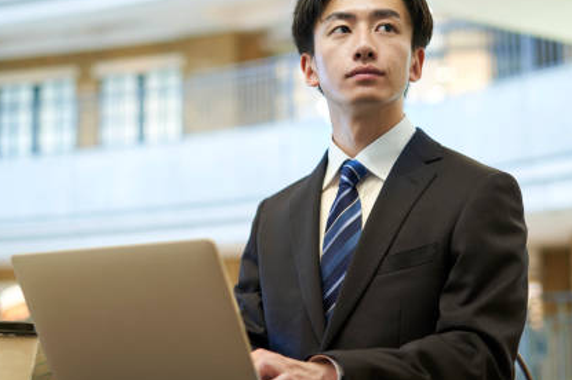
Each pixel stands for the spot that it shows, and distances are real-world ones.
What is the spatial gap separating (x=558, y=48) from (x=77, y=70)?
8351 mm

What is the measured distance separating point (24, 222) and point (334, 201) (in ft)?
45.1

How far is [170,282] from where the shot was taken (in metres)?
1.26

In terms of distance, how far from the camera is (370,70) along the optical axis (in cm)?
186

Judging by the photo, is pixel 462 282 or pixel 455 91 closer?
pixel 462 282

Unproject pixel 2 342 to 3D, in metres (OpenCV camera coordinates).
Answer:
(-0.47, 0.25, 1.66)

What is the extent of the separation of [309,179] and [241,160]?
12.2 meters

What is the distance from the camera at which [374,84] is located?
1863 mm

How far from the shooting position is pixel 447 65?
14284 mm

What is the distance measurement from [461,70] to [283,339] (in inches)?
519

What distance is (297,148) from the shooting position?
545 inches

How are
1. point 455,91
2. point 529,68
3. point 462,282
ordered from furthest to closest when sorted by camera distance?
1. point 455,91
2. point 529,68
3. point 462,282

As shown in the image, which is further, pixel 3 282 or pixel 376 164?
pixel 3 282

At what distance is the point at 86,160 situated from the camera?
1483 cm

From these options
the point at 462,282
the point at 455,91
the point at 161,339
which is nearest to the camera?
the point at 161,339

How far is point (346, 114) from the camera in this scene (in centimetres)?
193

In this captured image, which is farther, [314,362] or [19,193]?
[19,193]

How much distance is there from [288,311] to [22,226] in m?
13.8

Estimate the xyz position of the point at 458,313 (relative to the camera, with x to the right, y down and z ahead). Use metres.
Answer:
(0.28, 0.20, 1.62)

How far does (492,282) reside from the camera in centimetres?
166

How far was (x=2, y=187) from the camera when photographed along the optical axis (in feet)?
49.8

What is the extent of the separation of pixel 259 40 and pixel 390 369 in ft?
50.0

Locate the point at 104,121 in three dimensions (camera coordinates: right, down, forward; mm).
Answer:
(-3050, -1144, 16626)
